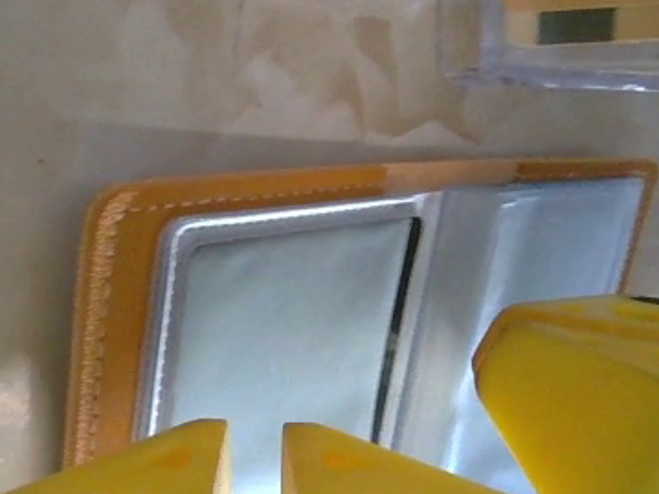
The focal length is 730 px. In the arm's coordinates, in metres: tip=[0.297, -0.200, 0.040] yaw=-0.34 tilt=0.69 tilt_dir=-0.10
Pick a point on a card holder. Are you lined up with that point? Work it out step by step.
Card holder: pixel (101, 335)
Spot straight below the gripper: (164, 382)
Offset right in the image ≈ -0.010 m
Offset up in the image ≈ 0.011 m
Image right, in the arm's axes = (cos(yaw), sin(yaw)) = (cos(-0.34), sin(-0.34)) = (0.943, -0.333)
Image up, in the arm's axes = (-sin(yaw), cos(yaw)) = (0.333, 0.943)
Move = offset right × image right + offset up × image up = -0.010 × (0.943, -0.333) + 0.011 × (0.333, 0.943) = (-0.006, 0.014) m
Goal = tip + move = (0.297, -0.200) + (-0.006, 0.014) = (0.291, -0.186) m
Distance to move = √((-0.006)² + 0.014²) = 0.015 m
Lined up (within 0.02 m)? 0.015 < 0.02, so yes
